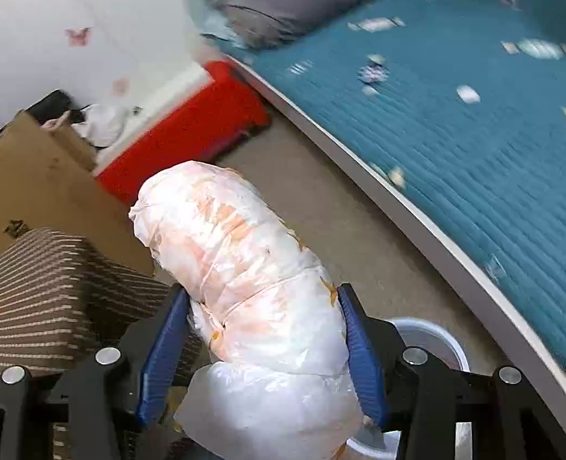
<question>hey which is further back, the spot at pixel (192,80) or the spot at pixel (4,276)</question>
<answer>the spot at pixel (192,80)</answer>
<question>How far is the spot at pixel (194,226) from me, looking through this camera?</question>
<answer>approximately 10.6 cm</answer>
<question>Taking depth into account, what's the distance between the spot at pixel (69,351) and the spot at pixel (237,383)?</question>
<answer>approximately 20.4 cm</answer>
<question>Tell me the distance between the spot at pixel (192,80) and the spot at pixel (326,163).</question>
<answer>approximately 68.7 cm</answer>
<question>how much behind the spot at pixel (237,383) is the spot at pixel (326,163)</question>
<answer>approximately 113.8 cm</answer>
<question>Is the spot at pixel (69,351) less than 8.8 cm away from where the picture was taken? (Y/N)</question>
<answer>N</answer>
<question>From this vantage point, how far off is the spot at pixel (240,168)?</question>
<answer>approximately 145.6 cm</answer>
